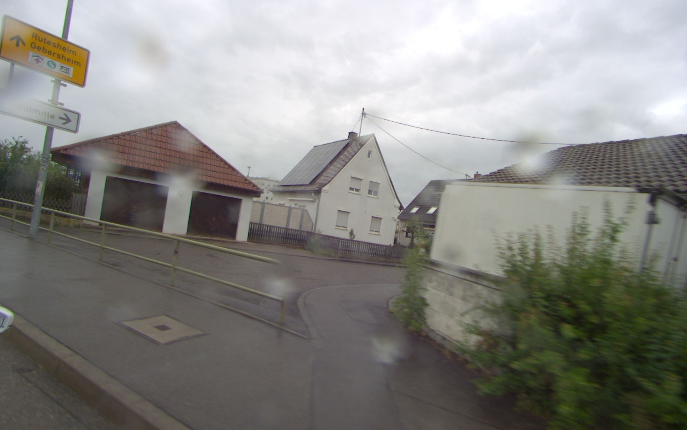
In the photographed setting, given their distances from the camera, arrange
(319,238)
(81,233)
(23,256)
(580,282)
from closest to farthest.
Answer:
(580,282)
(23,256)
(81,233)
(319,238)

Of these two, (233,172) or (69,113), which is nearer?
(69,113)

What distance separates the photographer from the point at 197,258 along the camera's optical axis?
10.6 metres

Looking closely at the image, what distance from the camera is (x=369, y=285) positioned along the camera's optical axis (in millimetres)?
10881

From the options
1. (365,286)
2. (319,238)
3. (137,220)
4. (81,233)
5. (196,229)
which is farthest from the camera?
(319,238)

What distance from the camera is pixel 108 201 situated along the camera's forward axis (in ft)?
50.8

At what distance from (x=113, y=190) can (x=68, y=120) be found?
795cm

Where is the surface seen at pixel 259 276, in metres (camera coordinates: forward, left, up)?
(9.05, 2.19, -1.27)

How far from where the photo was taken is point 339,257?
1948cm

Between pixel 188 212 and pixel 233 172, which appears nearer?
pixel 188 212

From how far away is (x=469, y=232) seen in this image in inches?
229

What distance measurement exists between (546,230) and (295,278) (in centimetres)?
647

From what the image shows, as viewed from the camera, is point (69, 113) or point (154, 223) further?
point (154, 223)

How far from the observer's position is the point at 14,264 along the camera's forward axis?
5751 mm

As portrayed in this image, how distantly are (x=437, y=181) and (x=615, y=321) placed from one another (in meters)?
48.3

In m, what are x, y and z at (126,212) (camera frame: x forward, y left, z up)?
(15.86, 9.84, 0.52)

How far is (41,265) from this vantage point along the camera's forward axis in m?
5.98

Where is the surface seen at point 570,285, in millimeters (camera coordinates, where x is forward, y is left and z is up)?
(3166, -2023, -523)

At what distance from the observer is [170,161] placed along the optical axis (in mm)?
16529

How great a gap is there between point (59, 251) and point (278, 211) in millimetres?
16204

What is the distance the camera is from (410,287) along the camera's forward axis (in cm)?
534

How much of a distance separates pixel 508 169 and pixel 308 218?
16.2 m

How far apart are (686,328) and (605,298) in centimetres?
52
